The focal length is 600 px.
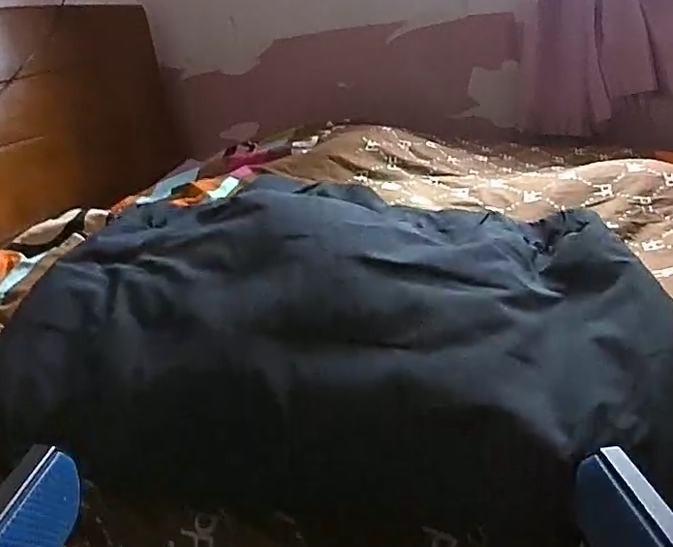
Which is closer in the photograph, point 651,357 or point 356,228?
point 651,357

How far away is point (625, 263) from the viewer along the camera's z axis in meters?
0.400

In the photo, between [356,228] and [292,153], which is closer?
[356,228]

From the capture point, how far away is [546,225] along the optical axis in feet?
1.614

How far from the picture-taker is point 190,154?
64.35 inches

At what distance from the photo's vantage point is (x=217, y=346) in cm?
33.2

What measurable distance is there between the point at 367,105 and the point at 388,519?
128.2 centimetres

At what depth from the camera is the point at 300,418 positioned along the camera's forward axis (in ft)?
0.996

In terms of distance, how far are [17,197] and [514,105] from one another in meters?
1.125

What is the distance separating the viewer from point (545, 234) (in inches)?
19.06

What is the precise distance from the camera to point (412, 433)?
294 millimetres

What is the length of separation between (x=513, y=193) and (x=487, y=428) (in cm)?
57.3

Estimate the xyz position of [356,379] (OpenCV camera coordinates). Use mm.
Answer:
(11, 56, 309)

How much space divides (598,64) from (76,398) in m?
1.233

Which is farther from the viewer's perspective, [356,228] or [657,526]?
[356,228]

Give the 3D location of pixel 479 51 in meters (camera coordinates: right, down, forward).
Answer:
(0.345, -0.532, 1.327)

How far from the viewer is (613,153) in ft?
3.650

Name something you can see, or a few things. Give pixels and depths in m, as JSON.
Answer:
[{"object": "large dark navy padded garment", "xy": [337, 343], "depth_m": 0.329}]
